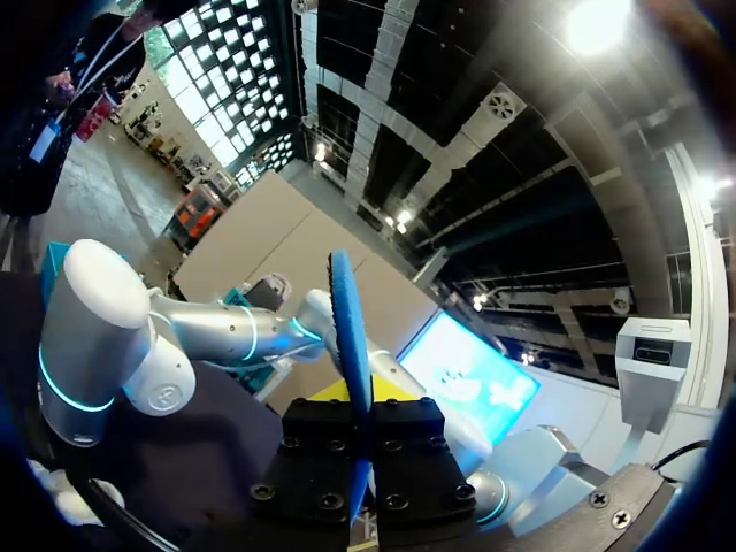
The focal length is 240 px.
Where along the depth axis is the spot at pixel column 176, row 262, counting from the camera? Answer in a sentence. It's about 2.80 meters away.
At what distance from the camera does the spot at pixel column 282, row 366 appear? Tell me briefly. Looks like 1.59 meters.
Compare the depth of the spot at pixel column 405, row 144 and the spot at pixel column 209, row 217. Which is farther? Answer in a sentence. The farther one is the spot at pixel column 405, row 144.
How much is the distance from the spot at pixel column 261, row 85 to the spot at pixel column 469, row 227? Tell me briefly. Straight line: 8.22 meters.
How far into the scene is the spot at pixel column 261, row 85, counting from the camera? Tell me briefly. About 5.61 meters from the camera.
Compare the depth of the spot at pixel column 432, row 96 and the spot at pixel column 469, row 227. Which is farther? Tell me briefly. The spot at pixel column 469, row 227, I'd say.
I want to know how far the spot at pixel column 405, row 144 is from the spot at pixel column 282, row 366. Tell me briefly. Around 5.99 meters, point to point.
